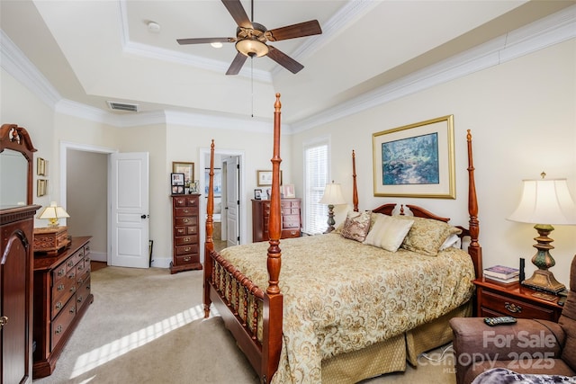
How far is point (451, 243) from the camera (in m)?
2.65
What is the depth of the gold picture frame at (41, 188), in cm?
349.1
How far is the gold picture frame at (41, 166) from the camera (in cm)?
347.2
